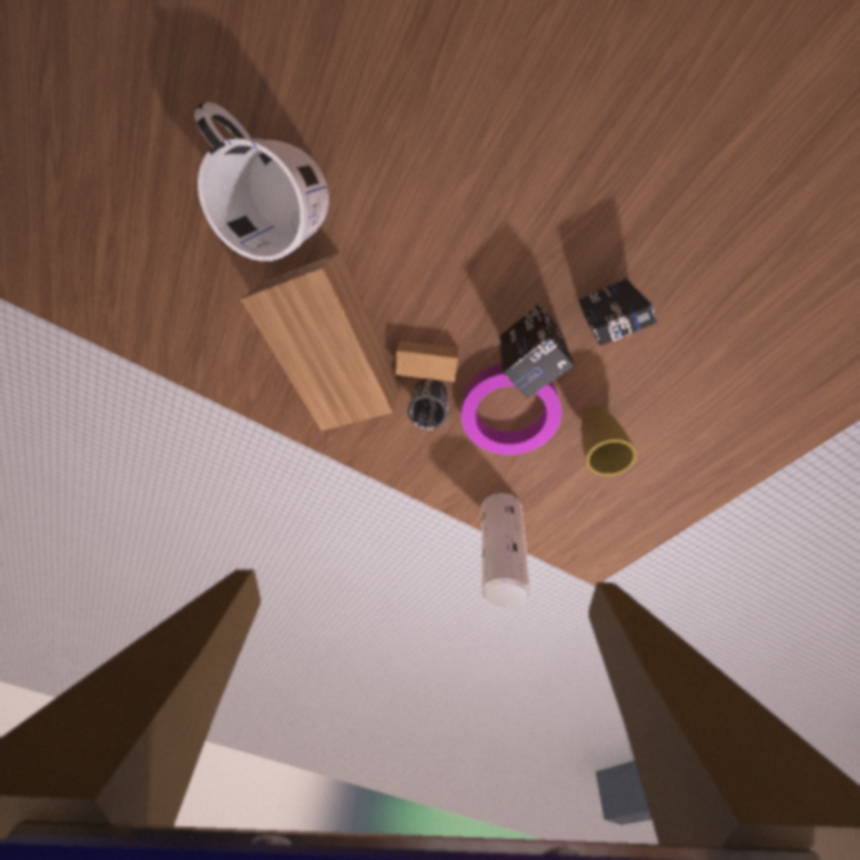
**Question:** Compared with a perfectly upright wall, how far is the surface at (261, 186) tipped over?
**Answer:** 90°.

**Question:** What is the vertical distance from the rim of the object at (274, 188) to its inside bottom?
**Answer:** 0.068 m.

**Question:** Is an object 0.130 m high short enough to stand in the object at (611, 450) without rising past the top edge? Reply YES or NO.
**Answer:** NO.

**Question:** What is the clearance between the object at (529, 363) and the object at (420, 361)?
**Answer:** 0.042 m.

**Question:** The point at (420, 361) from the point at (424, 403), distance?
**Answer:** 0.067 m.

